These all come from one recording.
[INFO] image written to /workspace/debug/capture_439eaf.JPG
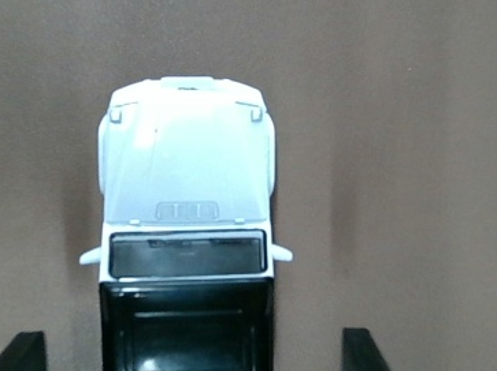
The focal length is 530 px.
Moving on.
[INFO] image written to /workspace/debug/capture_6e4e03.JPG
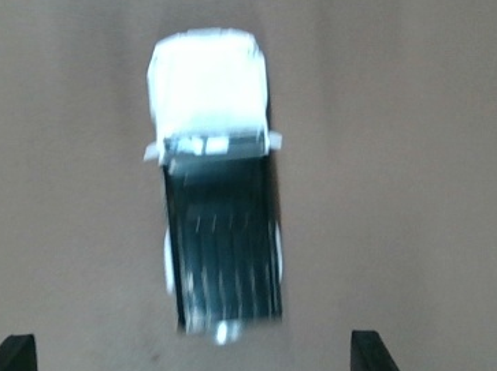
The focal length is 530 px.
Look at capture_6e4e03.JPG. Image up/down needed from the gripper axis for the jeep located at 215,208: up
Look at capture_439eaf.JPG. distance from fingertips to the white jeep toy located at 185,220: 0.047 meters
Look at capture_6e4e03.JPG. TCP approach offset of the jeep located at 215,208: 0.063 meters
